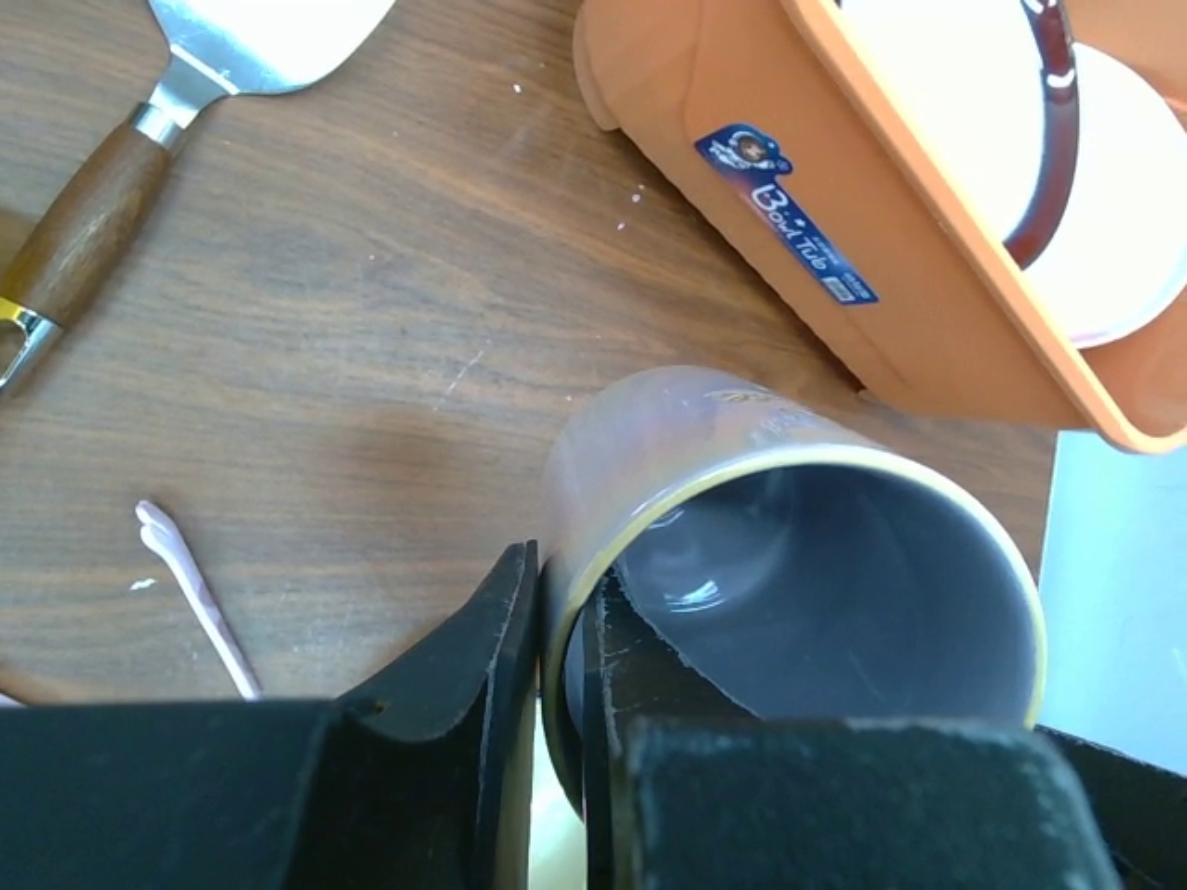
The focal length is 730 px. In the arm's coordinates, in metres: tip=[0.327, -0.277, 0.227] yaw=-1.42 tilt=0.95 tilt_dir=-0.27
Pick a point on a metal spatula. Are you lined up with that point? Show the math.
Metal spatula: pixel (232, 47)
Spot straight below the gripper: (354, 499)
Gap right in the picture: about -0.052 m
Gap up in the picture: about 0.186 m
Picture right, in the arm's axes = (cos(yaw), sin(yaw)) = (cos(-1.42), sin(-1.42)) = (0.150, -0.989)
Picture up, in the arm's axes = (-sin(yaw), cos(yaw)) = (0.989, 0.150)
Move = gap right * picture right + gap up * picture up = -0.052 * (0.150, -0.989) + 0.186 * (0.989, 0.150) = (0.176, 0.079) m
New position = tip + move = (0.327, -0.277) + (0.176, 0.079) = (0.503, -0.198) m
Distance to move = sqrt(0.176^2 + 0.079^2) = 0.193 m
Lined up (within 0.02 m)? 0.193 >= 0.02, so no
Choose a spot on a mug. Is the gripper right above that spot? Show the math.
Mug: pixel (813, 570)
Spot straight below the gripper: (354, 499)
Gap right in the picture: about 0.081 m
Gap up in the picture: about -0.008 m
Picture right, in the arm's axes = (cos(yaw), sin(yaw)) = (cos(-1.42), sin(-1.42)) = (0.150, -0.989)
Picture up, in the arm's axes = (-sin(yaw), cos(yaw)) = (0.989, 0.150)
Move = gap right * picture right + gap up * picture up = 0.081 * (0.150, -0.989) + (-0.008) * (0.989, 0.150) = (0.004, -0.081) m
New position = tip + move = (0.327, -0.277) + (0.004, -0.081) = (0.331, -0.358) m
Distance to move = sqrt(0.004^2 + (-0.081)^2) = 0.081 m
Lined up (within 0.02 m)? 0.081 >= 0.02, so no
